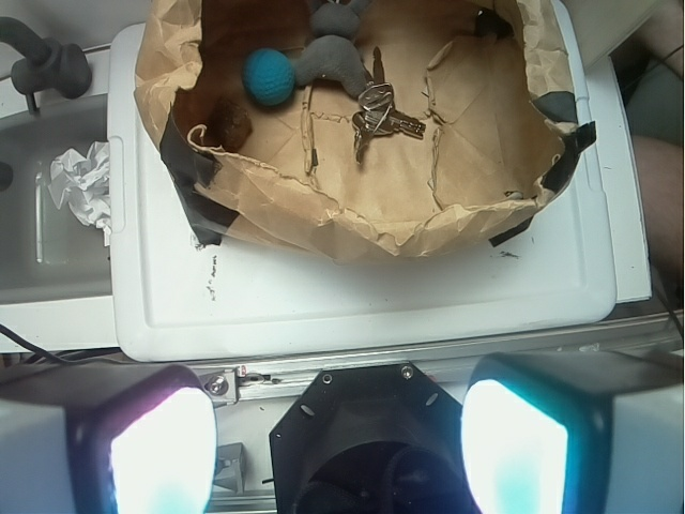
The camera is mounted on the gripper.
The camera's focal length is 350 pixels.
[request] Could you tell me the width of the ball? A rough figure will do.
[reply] 38 mm
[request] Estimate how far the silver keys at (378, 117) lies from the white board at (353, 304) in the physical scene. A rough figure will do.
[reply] 152 mm
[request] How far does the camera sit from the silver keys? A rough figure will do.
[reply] 284 mm
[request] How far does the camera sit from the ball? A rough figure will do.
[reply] 255 mm
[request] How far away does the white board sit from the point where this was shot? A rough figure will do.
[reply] 279 mm
